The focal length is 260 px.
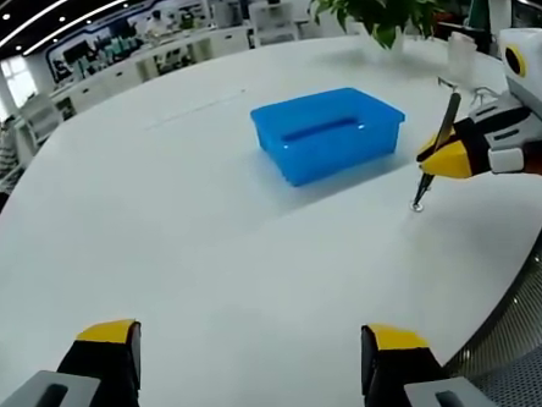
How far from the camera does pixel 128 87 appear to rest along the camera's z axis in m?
2.098

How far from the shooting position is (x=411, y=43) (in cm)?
92.5

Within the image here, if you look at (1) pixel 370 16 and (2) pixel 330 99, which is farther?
(1) pixel 370 16

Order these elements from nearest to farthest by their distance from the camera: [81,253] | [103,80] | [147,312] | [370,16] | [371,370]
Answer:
[371,370], [147,312], [81,253], [370,16], [103,80]

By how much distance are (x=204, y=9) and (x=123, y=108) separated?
17.500 feet

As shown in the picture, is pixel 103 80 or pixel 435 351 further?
pixel 103 80

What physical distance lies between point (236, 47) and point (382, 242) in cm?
272.9

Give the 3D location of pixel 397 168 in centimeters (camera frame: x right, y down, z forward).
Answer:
(15.3, -4.2, 28.3)

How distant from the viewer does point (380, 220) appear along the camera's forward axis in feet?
0.757

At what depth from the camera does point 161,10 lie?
3.908 metres

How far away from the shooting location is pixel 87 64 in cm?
368.2

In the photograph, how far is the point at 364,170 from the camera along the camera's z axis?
0.286m

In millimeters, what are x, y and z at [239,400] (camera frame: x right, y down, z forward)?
(-18, 131, 135)

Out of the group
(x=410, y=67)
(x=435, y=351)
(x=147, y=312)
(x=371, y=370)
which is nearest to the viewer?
(x=371, y=370)

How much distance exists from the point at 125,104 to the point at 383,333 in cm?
86.6

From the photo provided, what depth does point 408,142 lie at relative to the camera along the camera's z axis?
1.045ft

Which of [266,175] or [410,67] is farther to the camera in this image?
[410,67]

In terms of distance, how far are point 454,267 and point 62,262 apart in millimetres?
424

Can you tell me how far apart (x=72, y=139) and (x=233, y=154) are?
0.572 metres

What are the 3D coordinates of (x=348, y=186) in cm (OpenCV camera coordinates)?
(8.4, -1.8, 27.1)

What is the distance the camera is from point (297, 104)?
33.4cm

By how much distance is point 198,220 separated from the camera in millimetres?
263

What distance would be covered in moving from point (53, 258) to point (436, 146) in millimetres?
450
